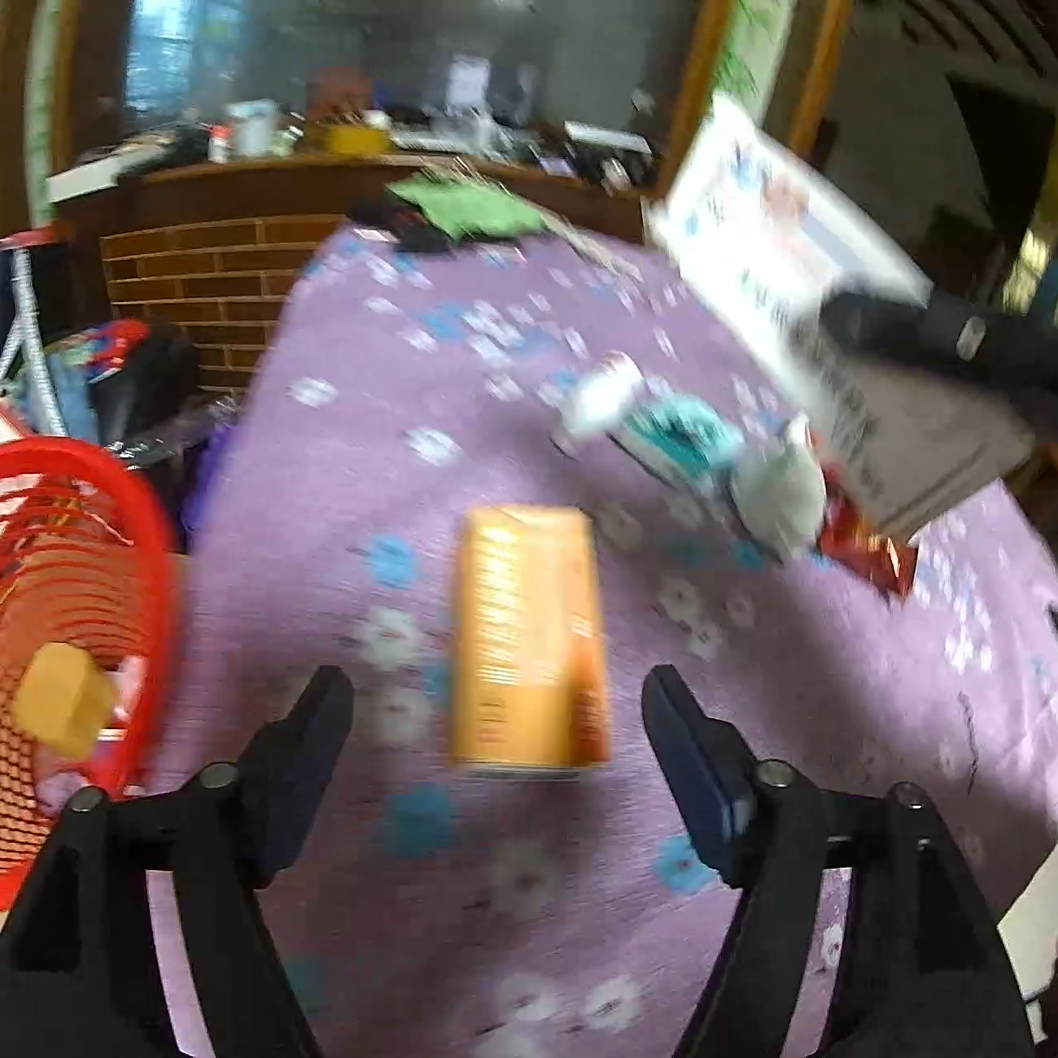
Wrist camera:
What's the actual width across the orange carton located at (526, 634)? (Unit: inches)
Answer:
2.0in
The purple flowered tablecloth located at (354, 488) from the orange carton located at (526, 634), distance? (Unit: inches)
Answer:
4.3in
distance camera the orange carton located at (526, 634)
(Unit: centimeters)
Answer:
16.4cm
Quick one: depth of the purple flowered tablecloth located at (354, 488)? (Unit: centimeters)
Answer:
22.0cm
